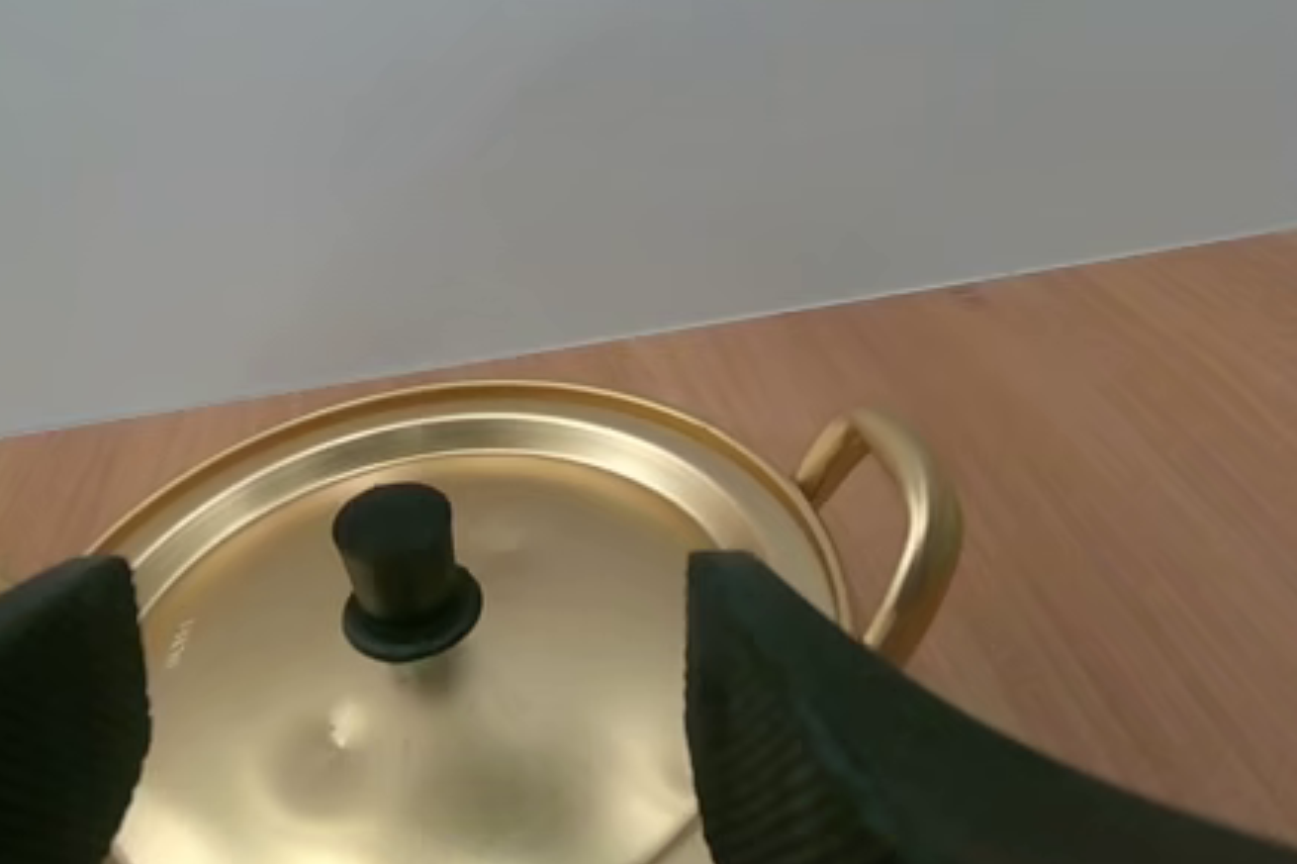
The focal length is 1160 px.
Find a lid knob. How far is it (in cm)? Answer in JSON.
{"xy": [414, 601], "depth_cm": 21.3}
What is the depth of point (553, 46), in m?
0.396
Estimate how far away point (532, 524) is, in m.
0.251
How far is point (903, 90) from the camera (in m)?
0.417
